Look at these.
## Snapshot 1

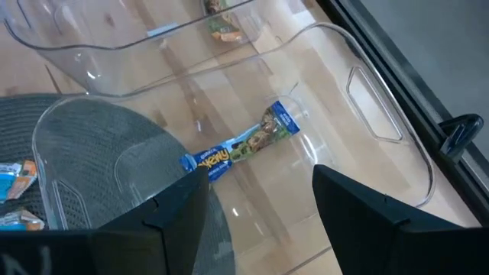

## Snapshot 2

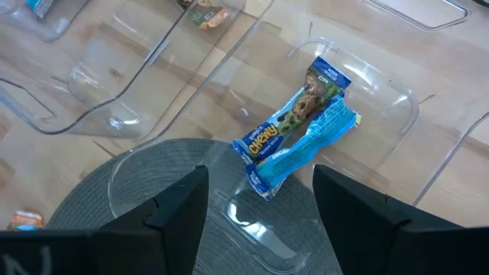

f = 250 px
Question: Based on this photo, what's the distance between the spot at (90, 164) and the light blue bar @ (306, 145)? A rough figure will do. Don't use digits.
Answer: twenty-five centimetres

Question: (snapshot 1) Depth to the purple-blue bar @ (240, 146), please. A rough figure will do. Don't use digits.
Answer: twenty-six centimetres

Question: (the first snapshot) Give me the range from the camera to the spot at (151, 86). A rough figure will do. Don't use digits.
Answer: twenty-nine centimetres

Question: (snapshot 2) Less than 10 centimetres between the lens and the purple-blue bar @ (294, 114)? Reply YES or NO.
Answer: NO

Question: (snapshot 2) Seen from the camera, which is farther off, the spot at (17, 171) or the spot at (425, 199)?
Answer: the spot at (17, 171)

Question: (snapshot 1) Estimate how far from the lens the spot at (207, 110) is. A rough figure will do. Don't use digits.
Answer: twenty-nine centimetres

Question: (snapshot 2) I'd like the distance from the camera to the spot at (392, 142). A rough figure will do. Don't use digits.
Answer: twenty-five centimetres

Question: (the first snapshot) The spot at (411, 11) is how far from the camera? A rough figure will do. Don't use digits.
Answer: one hundred sixty-nine centimetres

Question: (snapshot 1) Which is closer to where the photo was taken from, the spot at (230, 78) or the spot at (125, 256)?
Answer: the spot at (125, 256)

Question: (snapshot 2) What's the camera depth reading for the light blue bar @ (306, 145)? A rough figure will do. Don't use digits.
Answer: twenty-two centimetres

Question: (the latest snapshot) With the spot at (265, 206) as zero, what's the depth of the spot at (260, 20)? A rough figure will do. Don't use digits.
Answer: four centimetres

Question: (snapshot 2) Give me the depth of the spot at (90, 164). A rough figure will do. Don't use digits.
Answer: thirty centimetres

